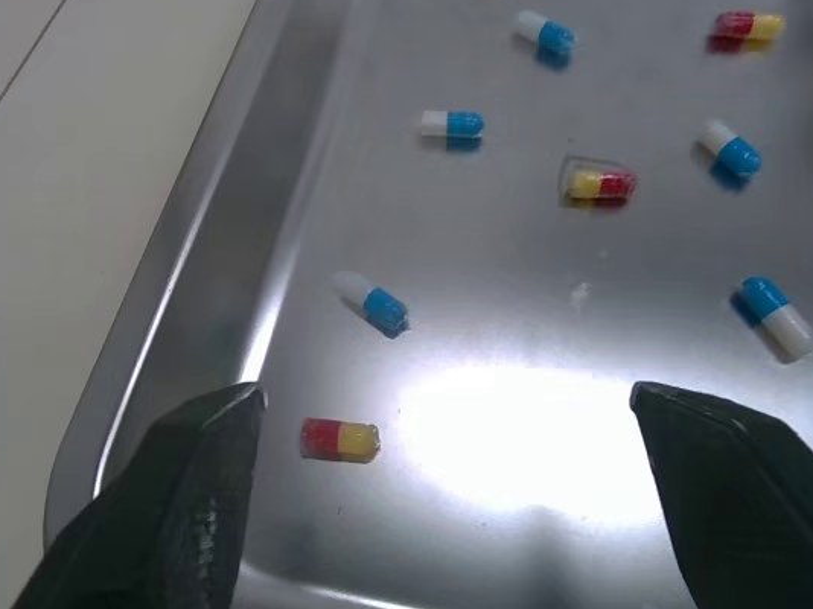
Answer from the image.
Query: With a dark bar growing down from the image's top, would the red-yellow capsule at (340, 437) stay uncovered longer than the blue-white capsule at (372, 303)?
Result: yes
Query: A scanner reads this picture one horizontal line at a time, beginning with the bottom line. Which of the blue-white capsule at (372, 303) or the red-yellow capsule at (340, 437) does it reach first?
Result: the red-yellow capsule
